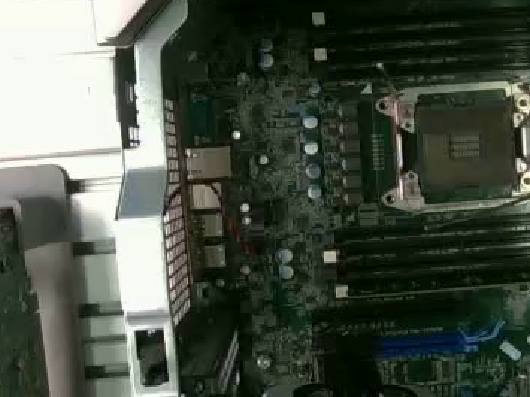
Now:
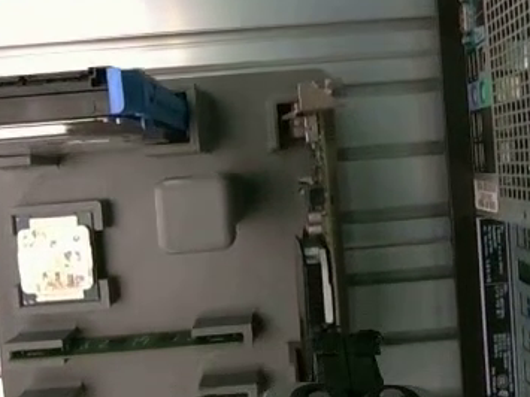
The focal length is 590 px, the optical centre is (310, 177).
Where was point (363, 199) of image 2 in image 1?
[99, 292]
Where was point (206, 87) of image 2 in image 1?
out of view
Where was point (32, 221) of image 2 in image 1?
out of view
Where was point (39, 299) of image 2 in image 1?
out of view
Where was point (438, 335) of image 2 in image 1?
out of view
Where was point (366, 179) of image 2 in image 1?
[103, 273]
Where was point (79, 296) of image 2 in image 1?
out of view
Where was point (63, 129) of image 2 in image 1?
out of view
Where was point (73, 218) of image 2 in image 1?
out of view
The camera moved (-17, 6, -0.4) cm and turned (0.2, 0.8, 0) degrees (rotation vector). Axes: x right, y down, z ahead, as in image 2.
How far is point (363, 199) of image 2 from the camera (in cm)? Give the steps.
In image 1: (99, 292)
Lens distortion: small
Corrected for the turn = (99, 292) rotated by (-0.2, -0.8, 0) degrees = (90, 295)
Shift in x = 90 - 363 = -273 px
Pixels from centre = 90 - 310 = -220 px
Depth = (focal length * move right - pixels from centre * move ahead) / shift = (590 * (-17) - (-220) * (-0.4)) / (-273) = (-10030 - 88) / (-273) = -10118 / (-273) = 37.1 cm
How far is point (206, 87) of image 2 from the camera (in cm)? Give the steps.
In image 1: out of view, so can't triangulate
Estimated depth ≈ 35.9 cm
